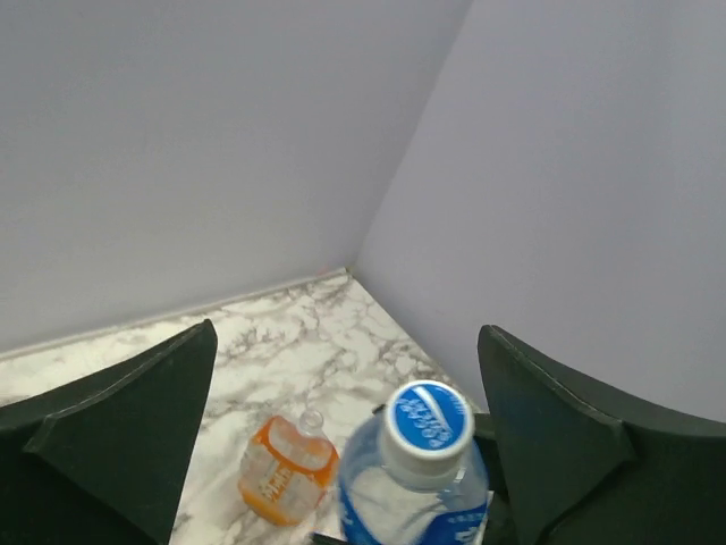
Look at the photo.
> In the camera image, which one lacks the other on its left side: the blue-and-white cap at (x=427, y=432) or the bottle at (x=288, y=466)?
the bottle
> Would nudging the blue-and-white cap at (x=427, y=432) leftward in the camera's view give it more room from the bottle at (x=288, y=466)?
no
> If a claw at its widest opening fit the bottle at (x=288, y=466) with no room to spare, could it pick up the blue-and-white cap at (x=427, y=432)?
yes
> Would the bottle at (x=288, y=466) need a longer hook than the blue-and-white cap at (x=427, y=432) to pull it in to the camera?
yes
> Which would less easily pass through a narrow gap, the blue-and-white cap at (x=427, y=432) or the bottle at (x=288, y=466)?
the bottle
